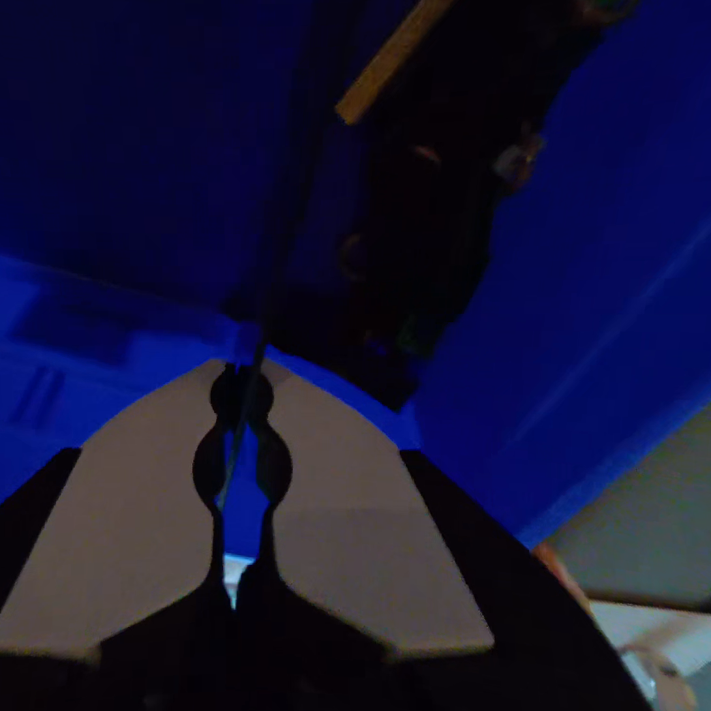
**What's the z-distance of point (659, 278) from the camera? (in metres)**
0.137 metres.

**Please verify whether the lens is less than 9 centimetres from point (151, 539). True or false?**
True.

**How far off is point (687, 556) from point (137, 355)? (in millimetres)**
339 millimetres.

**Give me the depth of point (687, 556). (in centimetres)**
34.7 centimetres.

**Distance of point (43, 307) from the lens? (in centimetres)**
17.3 centimetres.

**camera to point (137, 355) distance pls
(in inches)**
6.9 inches.

